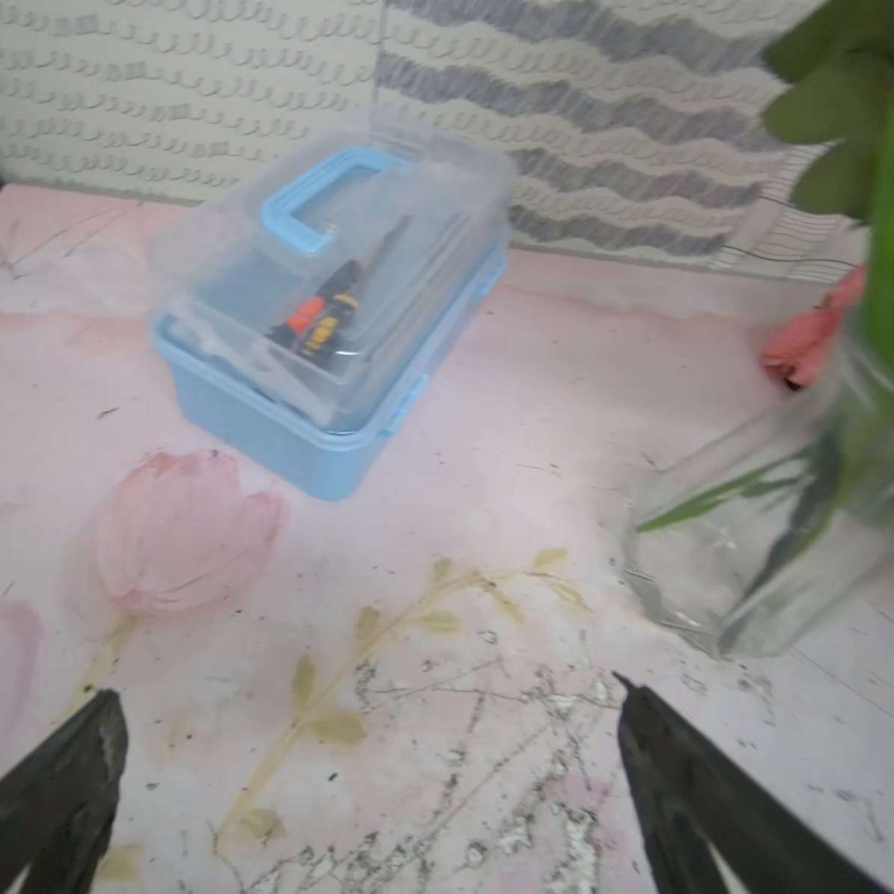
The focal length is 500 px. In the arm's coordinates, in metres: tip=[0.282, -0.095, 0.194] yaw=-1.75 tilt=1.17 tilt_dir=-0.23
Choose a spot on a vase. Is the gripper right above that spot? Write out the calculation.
Vase: pixel (763, 529)
Spot straight below the gripper: (323, 817)
Offset right in the picture ≈ 0.205 m
Offset up in the picture ≈ 0.103 m
Picture right, in the arm's axes = (cos(yaw), sin(yaw)) = (cos(-1.75), sin(-1.75)) = (-0.178, -0.984)
Picture up, in the arm's axes = (-sin(yaw), cos(yaw)) = (0.984, -0.178)
Move = offset right · picture right + offset up · picture up = 0.205 · (-0.178, -0.984) + 0.103 · (0.984, -0.178) = (0.065, -0.220) m
Goal = tip + move = (0.282, -0.095) + (0.065, -0.220) = (0.347, -0.315) m
Length of the move = √(0.065² + (-0.220)²) = 0.229 m
Lined up (within 0.02 m)? 0.229 ≥ 0.02, so no
